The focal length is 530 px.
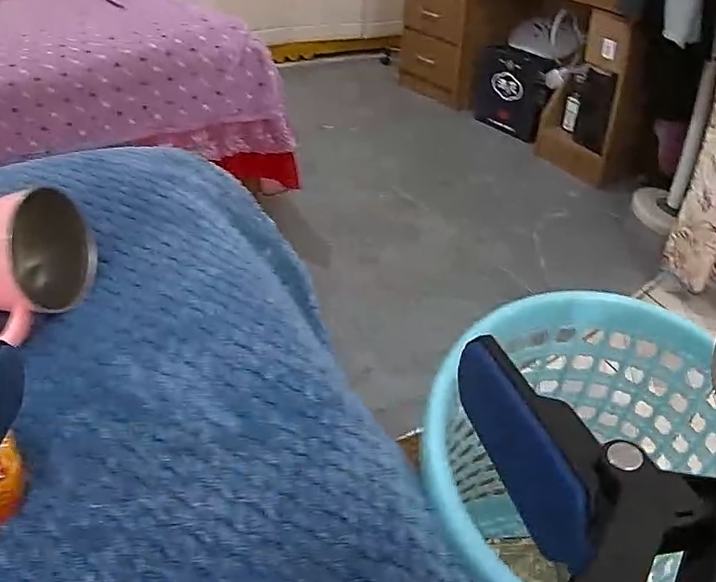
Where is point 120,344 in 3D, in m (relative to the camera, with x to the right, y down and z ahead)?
(-0.128, 0.033, 0.273)

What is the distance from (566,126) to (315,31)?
1426 millimetres

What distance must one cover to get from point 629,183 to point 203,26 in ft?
4.814

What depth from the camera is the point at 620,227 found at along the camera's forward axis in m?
1.439

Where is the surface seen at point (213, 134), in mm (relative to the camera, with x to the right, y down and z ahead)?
(-290, -317, 1022)

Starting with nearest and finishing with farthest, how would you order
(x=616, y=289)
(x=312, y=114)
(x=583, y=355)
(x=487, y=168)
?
(x=583, y=355), (x=616, y=289), (x=487, y=168), (x=312, y=114)

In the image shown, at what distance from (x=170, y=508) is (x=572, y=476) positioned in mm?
186

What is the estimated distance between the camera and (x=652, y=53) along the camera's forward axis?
1.390m

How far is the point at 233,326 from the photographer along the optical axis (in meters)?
0.300

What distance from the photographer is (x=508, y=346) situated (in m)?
0.351

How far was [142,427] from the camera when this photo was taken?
0.241 metres

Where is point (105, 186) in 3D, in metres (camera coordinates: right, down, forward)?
(-0.202, -0.081, 0.388)

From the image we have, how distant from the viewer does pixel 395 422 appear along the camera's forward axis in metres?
0.881

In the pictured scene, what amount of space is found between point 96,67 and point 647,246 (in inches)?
57.21

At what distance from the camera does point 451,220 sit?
55.15 inches

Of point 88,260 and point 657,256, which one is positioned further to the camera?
point 657,256

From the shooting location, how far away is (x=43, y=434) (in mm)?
227

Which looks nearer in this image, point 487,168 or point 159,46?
point 159,46

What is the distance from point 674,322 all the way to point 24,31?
4.361 ft

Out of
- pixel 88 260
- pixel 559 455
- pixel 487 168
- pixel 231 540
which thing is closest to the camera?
pixel 559 455

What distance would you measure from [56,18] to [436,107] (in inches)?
59.03

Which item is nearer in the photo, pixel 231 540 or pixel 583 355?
pixel 231 540

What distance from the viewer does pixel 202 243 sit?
363mm
